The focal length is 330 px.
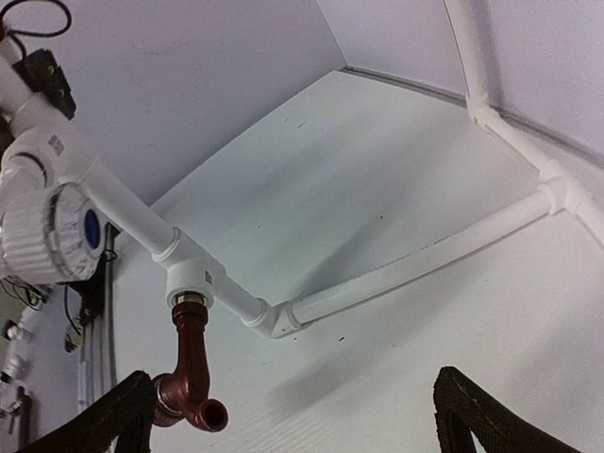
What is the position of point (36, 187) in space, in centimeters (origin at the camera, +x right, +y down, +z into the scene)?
(-17.0, -2.6, 16.6)

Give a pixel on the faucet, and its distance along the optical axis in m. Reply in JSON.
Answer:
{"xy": [190, 363], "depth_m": 0.194}

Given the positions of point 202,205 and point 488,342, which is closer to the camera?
point 488,342

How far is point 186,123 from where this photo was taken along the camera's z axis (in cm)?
70.8

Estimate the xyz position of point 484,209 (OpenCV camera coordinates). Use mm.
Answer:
(217, -21, 330)

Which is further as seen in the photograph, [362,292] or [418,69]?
[418,69]

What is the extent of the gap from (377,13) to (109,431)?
69.2 centimetres

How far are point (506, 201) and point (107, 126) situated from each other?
764 millimetres

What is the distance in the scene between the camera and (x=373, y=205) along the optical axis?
41.7 cm

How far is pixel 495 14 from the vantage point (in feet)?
1.01

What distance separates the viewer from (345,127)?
22.35 inches

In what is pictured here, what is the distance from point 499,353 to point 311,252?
0.832 ft

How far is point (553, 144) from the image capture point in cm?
33.1

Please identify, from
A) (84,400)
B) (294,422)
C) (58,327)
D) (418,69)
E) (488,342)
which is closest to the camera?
(488,342)

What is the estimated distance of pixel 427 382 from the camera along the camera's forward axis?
0.25m

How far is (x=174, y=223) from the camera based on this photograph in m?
0.64

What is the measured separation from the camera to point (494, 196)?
33.3 centimetres

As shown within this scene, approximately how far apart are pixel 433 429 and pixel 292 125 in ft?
1.99
